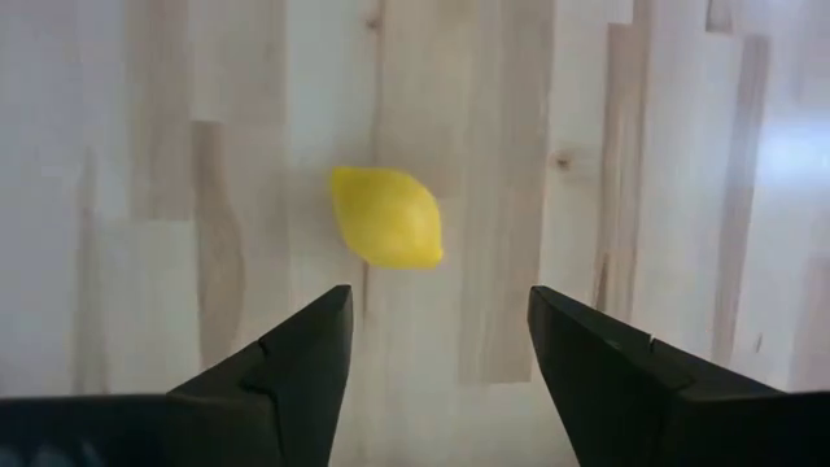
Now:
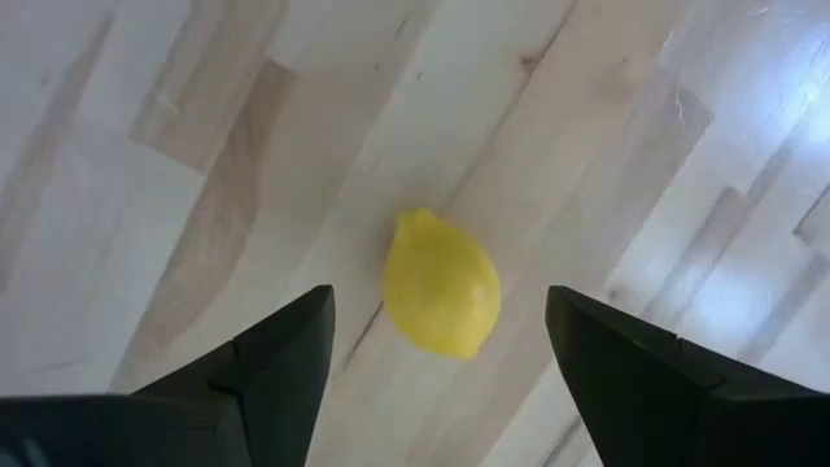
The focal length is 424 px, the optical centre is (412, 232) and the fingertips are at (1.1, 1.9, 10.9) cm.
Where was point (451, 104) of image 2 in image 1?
[334, 84]
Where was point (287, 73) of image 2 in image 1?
[210, 124]
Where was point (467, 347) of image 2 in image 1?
[431, 251]
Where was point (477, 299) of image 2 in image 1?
[414, 214]
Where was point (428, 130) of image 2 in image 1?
[327, 111]
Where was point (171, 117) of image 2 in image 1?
[153, 192]
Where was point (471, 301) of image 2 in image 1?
[410, 219]
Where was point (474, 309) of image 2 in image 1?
[414, 222]
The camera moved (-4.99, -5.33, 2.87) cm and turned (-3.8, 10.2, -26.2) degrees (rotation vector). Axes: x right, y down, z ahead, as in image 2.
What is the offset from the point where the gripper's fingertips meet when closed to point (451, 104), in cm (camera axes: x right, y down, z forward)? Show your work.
Match in image 1: (334, 84)
Lens distortion: small
With the camera's turn undone = (334, 84) rotated by (3.8, -10.2, 26.2) degrees = (338, 8)
Parallax in x = 338 - 451 = -113 px
Pixels from centre = 338 - 412 = -74 px
Depth = (focal length * move right - pixels from centre * move ahead) / parallax = (424 * (-4.99) - (-74) * 2.87) / (-113) = (-2115.76 - (-212.38)) / (-113) = -1903.38 / (-113) = 16.8 cm
Right of the camera = (x - centre x) * depth / focal length = (451 - 412) * 16.8 / 424 = 1.5 cm
Down from the camera = (y - centre y) * depth / focal length = (104 - 232) * 16.8 / 424 = -5.1 cm
Offset = (right, down, depth) - fingertips = (1.5, -5.1, 16.8) - (1.1, 1.9, 10.9) = (0.4, -7.0, 5.9) cm
Between the fingers? no
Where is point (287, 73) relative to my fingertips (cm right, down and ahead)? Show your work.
Match in image 1: (210, 124)
Lens distortion: small
With the camera's turn undone = (210, 124) rotated by (3.8, -10.2, 26.2) degrees = (191, -25)
Parallax in y = -25 - 73 = -98 px
Pixels from centre = -25 - 232 = -257 px
Depth = (focal length * move down - pixels from centre * move ahead) / parallax = (424 * (-5.33) - (-257) * 2.87) / (-98) = (-2259.92 - (-737.59)) / (-98) = -1522.33 / (-98) = 15.5 cm
Right of the camera = (x - centre x) * depth / focal length = (287 - 412) * 15.5 / 424 = -4.6 cm
Down from the camera = (y - centre y) * depth / focal length = (73 - 232) * 15.5 / 424 = -5.8 cm
Offset = (right, down, depth) - fingertips = (-4.6, -5.8, 15.5) - (1.1, 1.9, 10.9) = (-5.7, -7.7, 4.6) cm
Between the fingers? no
